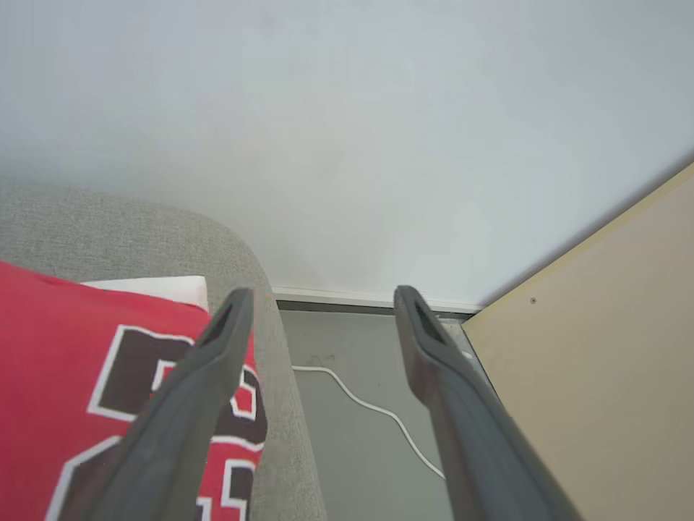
Which is nearer in depth, point (283, 80) or point (658, 134)?
point (283, 80)
As seen in the photo, which lies farther from the camera: point (650, 123) or point (470, 396)?
point (650, 123)
Point (538, 124) — depth?
about 51.2cm
How much distance lies between point (283, 80) and point (470, 396), point to point?
about 39.3cm
Depth of point (405, 304) from the viewer?
about 10.2cm
How far are point (538, 124) and point (658, 134) from each other?
about 23.2cm
